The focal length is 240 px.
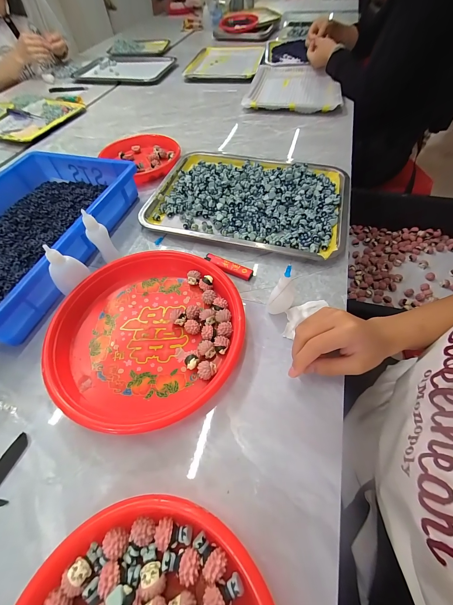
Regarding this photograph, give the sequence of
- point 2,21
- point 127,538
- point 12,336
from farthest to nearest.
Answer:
point 2,21 > point 12,336 > point 127,538

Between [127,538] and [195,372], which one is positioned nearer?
[127,538]

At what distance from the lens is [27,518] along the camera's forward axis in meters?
0.23

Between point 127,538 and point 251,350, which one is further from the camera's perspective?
point 251,350

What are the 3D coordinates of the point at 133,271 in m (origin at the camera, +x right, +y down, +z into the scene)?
(-0.139, -0.047, 0.365)

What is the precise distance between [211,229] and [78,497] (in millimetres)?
377

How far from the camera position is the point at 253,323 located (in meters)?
0.32

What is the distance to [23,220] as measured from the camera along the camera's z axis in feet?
1.43

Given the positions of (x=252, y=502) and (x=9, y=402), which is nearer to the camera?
(x=252, y=502)

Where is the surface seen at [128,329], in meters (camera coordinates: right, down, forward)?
(-0.130, 0.036, 0.323)

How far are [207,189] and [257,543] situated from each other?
1.607ft

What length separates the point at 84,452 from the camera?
0.826 feet

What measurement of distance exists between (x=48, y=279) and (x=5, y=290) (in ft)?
0.26

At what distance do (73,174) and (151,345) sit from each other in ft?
1.42

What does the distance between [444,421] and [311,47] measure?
116.0 cm

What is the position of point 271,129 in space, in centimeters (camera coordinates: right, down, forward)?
(12.4, -47.5, 66.1)

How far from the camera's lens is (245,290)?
35.5 cm

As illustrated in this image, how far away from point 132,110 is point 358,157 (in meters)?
0.76

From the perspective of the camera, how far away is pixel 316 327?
0.26m

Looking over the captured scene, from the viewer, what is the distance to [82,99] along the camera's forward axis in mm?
789

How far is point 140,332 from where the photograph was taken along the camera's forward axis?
0.32 meters

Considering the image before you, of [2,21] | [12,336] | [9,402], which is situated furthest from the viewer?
[2,21]

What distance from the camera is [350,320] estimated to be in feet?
0.82
